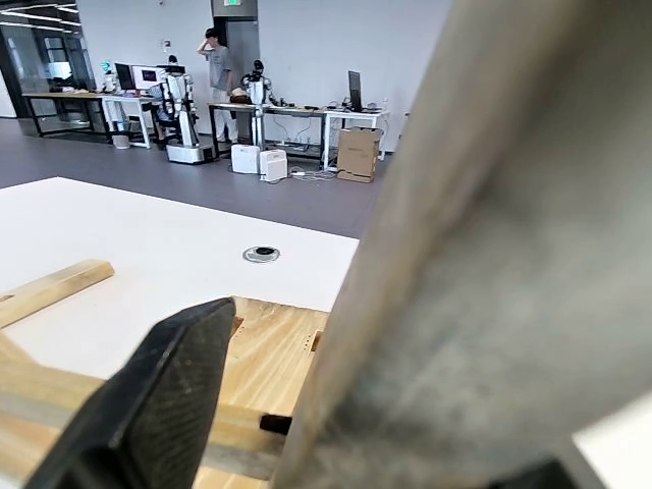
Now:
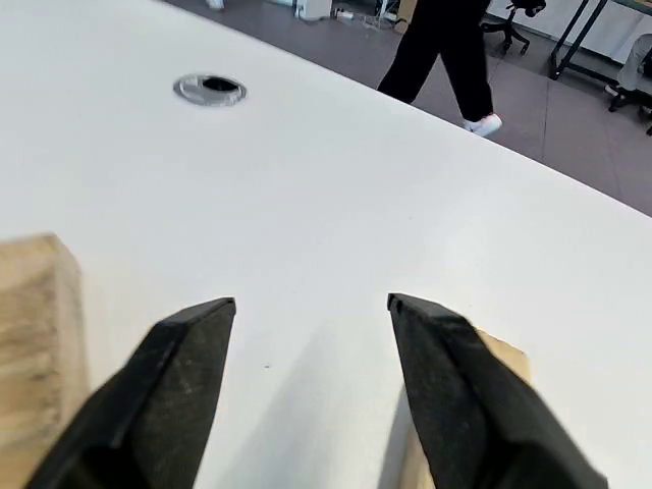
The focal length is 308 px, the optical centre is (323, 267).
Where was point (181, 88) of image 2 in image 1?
[247, 256]
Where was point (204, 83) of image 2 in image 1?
[256, 251]
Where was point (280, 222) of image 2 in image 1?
[327, 312]
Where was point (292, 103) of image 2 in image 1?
[307, 250]
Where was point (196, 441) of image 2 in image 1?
on the gripper
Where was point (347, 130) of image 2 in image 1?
[343, 258]
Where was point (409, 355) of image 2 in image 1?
on the gripper
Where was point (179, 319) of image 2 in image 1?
on the gripper
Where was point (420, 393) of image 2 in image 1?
on the gripper
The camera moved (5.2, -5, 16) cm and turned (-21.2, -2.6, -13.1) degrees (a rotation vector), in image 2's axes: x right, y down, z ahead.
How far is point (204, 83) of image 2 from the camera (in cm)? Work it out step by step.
Same point in image 1: (256, 251)
Lens distortion: small
Corrected for the turn = (256, 251) rotated by (21.2, 2.6, 13.1) degrees = (284, 115)
Shift in x = 284 - 204 = 80 px
Pixels from centre = 284 - 323 = -39 px
Depth = (focal length · move right - pixels from centre · move ahead) / shift = (308 · 5.2 - (-39) · 16) / 80 = (1601.6 - (-624)) / 80 = 2225.6 / 80 = 27.8 cm
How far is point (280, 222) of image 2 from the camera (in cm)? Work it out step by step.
Same point in image 1: (327, 312)
Lens distortion: small
Corrected for the turn = (327, 312) rotated by (21.2, 2.6, 13.1) degrees = (344, 199)
Shift in x = 344 - 280 = 64 px
Pixels from centre = 344 - 323 = 21 px
Depth = (focal length · move right - pixels from centre · move ahead) / shift = (308 · 5.2 - 21 · 16) / 64 = (1601.6 - 336) / 64 = 1265.6 / 64 = 19.8 cm
